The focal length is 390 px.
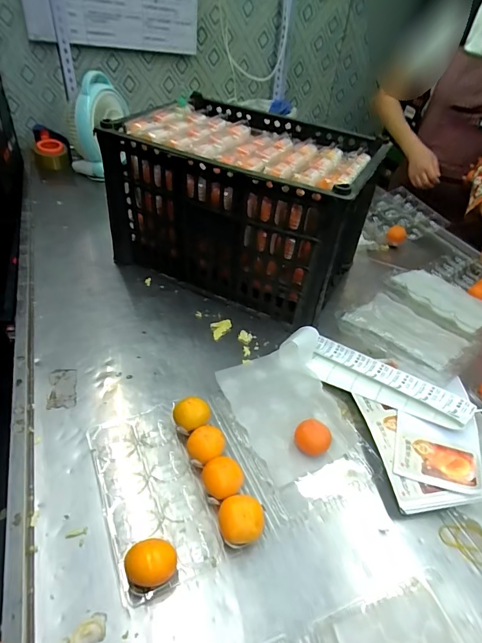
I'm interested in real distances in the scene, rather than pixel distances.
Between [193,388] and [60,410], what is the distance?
198 mm

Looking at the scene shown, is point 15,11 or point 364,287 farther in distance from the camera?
point 15,11

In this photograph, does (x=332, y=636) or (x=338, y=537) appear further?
(x=338, y=537)

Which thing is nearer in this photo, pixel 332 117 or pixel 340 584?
pixel 340 584

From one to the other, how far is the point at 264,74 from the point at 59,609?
61.02 inches

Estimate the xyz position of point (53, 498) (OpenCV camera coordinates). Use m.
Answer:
(-0.230, 0.217, 0.478)

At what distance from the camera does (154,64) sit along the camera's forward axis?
1.22m

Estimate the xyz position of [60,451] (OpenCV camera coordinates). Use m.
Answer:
(-0.244, 0.175, 0.524)

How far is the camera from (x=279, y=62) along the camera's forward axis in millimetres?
1334

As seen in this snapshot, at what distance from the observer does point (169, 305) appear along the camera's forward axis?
78.5cm

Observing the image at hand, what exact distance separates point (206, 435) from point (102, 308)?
37.8 centimetres

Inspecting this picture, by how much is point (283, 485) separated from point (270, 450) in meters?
0.05

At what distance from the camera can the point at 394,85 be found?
120.9 cm

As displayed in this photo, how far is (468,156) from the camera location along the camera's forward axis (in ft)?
3.79

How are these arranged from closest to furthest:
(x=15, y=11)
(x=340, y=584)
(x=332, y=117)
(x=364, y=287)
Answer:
1. (x=340, y=584)
2. (x=364, y=287)
3. (x=15, y=11)
4. (x=332, y=117)

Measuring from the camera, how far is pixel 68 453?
522mm

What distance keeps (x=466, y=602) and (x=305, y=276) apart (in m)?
0.48

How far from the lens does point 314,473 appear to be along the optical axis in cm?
52.6

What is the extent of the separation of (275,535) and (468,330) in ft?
1.66

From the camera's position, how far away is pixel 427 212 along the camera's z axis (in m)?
1.06

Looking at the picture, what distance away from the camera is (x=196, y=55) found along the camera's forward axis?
1257mm

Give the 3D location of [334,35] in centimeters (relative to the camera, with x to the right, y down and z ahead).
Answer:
(33.2, -101.2, 137.7)

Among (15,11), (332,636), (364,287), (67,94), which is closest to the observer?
(332,636)
